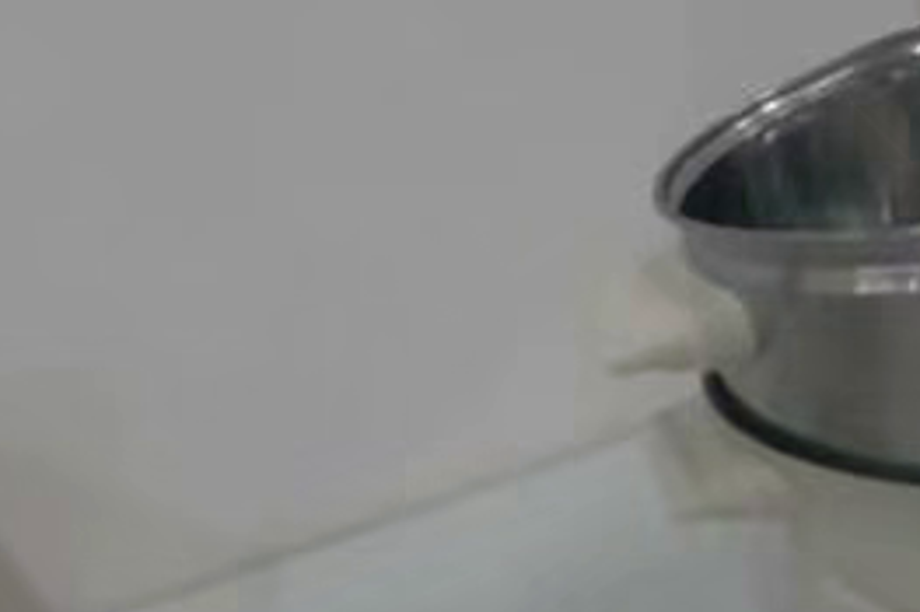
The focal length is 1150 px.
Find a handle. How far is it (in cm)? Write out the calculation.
Location: (680, 326)
Endpoints: (604, 329), (733, 296)
Apparent size = sqrt((733 - 604)^2 + (329 - 296)^2) = 133 px
Physical size ≈ 4.3 cm
Distance from the camera = focal length * physical size / apparent size = 1150 * 4.3 / 133 = 37.2 cm
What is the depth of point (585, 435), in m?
0.752
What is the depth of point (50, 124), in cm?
70.3
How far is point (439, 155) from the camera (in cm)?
69.9
